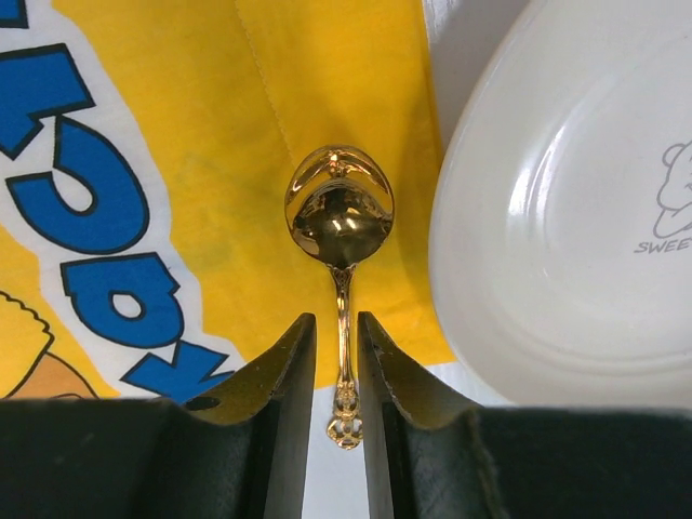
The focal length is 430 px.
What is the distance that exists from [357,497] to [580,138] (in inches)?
8.55

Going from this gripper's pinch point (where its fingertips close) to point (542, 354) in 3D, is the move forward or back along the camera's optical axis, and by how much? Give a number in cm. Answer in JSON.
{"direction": "forward", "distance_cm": 3.3}

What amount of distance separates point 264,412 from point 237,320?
102 millimetres

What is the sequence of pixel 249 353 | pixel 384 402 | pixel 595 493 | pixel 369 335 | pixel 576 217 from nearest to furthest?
pixel 595 493, pixel 384 402, pixel 369 335, pixel 576 217, pixel 249 353

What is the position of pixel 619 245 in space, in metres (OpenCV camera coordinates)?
(0.100, -0.006, 0.154)

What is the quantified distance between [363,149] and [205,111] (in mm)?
48

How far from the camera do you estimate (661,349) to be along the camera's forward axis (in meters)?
0.184

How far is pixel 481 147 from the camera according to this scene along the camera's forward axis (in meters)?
0.132

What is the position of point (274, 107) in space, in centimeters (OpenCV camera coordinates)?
(-2.1, -4.5, 12.3)

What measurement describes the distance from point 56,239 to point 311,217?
9.3 centimetres

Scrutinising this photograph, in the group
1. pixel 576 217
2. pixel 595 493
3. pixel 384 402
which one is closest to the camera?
pixel 595 493

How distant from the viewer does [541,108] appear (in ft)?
0.415

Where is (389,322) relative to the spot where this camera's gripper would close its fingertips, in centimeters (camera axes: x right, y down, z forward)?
(2.1, 0.3, 1.9)

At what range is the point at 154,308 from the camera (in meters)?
0.162

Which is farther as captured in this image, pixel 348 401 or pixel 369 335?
pixel 348 401

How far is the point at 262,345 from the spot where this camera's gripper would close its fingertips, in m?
0.041

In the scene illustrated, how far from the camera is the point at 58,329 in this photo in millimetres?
167

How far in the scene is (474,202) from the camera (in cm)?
14.2

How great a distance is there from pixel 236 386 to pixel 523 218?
0.111 metres

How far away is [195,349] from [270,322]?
3.5 cm

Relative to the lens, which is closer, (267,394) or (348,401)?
(267,394)

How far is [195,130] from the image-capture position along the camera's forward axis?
0.126 m

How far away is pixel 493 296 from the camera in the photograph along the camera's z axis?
163mm

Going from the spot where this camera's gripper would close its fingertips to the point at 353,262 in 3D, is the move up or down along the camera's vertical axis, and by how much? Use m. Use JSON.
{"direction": "up", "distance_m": 0.020}

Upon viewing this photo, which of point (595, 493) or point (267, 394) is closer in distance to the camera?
point (595, 493)

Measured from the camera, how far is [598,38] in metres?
0.116

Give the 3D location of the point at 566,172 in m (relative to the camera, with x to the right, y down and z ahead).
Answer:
(0.072, -0.030, 0.137)
